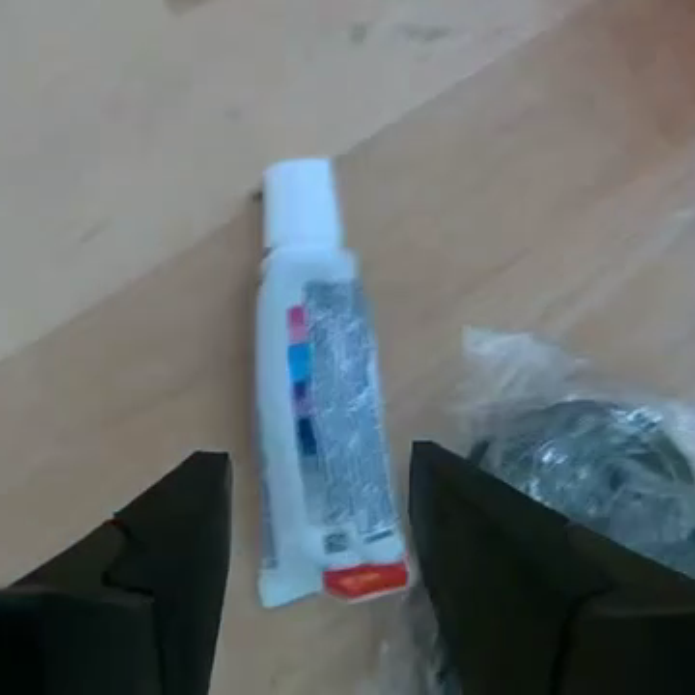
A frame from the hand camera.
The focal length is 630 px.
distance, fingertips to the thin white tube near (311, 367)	32 millimetres
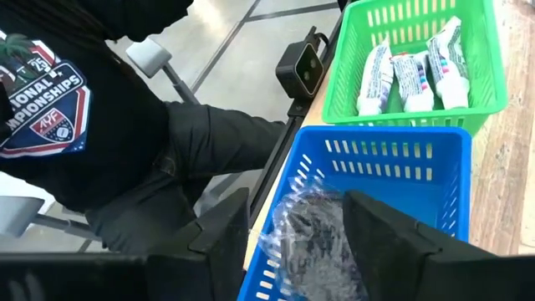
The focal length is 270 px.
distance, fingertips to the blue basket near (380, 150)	111 millimetres
